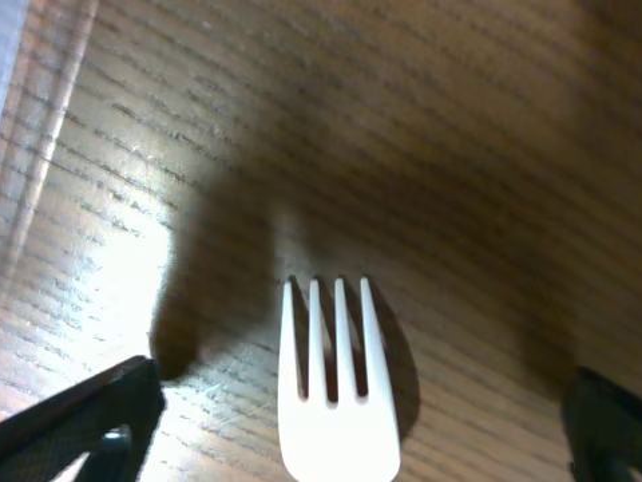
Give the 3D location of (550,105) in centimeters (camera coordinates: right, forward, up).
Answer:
(4.0, 7.3, 2.4)

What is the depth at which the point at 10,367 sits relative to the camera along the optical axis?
10.6 cm

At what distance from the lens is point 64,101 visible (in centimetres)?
8.1

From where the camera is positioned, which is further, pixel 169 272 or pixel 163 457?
pixel 163 457

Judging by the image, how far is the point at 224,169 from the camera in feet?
0.27

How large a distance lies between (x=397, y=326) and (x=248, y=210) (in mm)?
40

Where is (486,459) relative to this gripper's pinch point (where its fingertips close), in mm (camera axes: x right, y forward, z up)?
(34, 10, -20)

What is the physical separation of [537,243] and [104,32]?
8.7 cm

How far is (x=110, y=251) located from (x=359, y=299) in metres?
0.05

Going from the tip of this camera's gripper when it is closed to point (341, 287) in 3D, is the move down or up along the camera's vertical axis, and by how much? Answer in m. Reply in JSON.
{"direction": "up", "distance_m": 0.025}

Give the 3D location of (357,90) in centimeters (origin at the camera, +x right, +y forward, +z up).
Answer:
(0.7, 7.5, 2.6)

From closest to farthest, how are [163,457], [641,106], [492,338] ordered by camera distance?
[641,106] < [492,338] < [163,457]

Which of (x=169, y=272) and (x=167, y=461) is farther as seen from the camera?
(x=167, y=461)

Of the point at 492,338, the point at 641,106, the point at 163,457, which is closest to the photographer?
the point at 641,106

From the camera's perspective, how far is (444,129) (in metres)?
0.08

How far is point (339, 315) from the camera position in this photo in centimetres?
9.0

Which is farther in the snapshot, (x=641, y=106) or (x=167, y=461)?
(x=167, y=461)

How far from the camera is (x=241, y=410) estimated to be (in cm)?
10.5

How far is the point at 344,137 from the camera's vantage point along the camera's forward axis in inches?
3.09

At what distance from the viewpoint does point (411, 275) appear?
0.288ft

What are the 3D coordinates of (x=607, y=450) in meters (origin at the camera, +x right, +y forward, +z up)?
(0.053, 0.076, -0.039)

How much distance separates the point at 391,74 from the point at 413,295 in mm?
43

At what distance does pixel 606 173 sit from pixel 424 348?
5.0 centimetres

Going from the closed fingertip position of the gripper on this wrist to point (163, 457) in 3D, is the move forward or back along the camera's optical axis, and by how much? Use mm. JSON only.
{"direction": "forward", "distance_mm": 19}

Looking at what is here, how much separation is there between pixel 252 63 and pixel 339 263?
4.0 cm

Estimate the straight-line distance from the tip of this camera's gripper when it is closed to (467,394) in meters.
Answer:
0.03

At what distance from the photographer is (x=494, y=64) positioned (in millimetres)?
71
